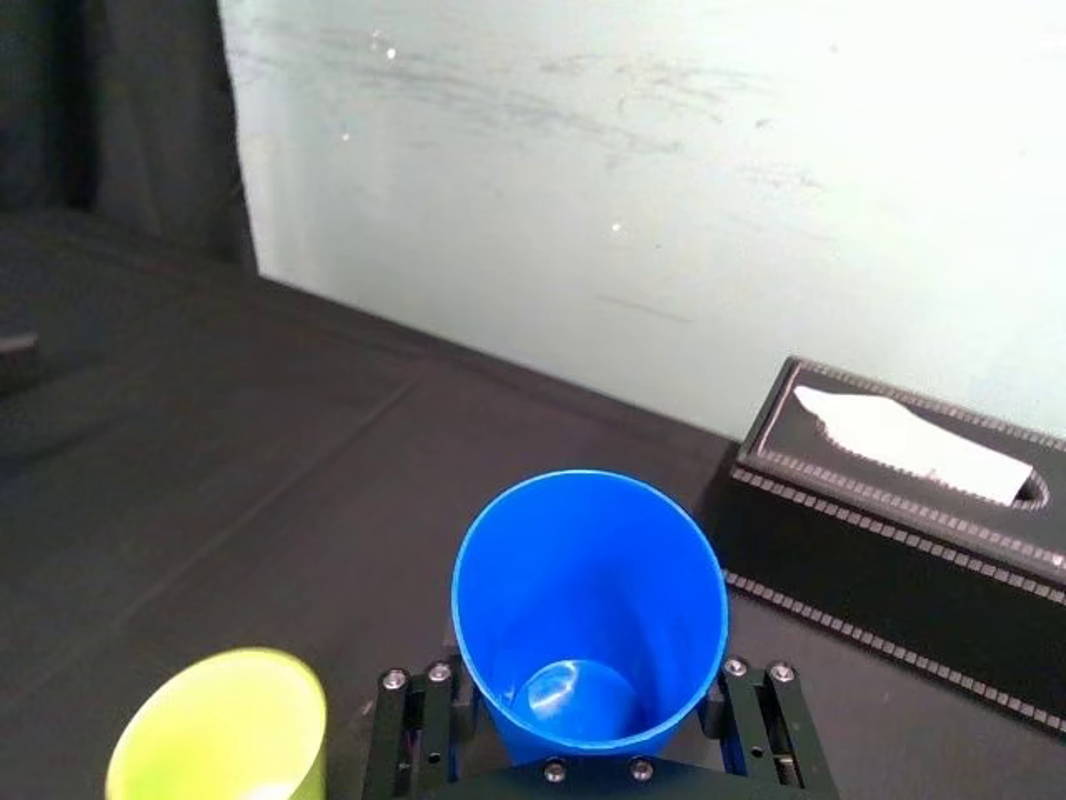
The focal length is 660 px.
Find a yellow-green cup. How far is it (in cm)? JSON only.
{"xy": [219, 734], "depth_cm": 24.1}
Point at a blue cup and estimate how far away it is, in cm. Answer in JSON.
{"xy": [592, 619], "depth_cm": 18.7}
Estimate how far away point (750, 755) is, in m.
0.137
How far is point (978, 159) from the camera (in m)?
0.556
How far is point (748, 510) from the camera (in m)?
0.349
